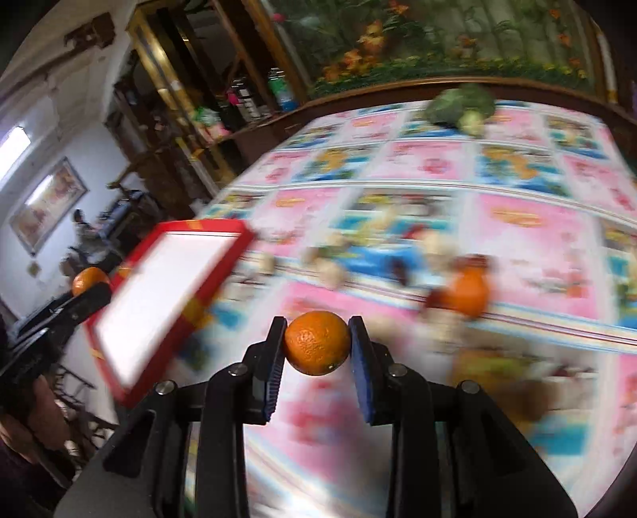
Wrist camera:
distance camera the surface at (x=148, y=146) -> 2771 mm
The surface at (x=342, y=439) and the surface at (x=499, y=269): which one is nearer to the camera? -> The surface at (x=342, y=439)
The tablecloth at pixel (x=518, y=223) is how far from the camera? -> 165 mm
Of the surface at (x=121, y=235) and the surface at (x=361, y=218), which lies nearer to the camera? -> The surface at (x=361, y=218)
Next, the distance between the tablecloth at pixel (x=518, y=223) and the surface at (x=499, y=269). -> 62 mm
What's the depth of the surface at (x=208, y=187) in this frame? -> 2040 mm
